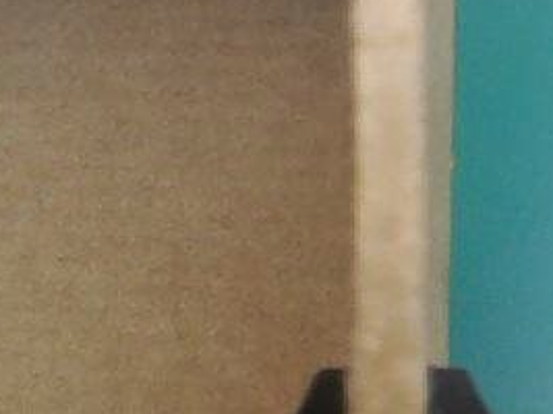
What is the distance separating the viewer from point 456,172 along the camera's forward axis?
1.707 feet

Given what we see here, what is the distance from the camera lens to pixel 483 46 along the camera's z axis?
1.805ft

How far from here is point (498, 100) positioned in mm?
532

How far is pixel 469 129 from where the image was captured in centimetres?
52.9

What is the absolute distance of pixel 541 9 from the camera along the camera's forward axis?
548 millimetres

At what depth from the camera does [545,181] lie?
1.645ft

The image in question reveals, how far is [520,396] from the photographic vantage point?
1.501 ft
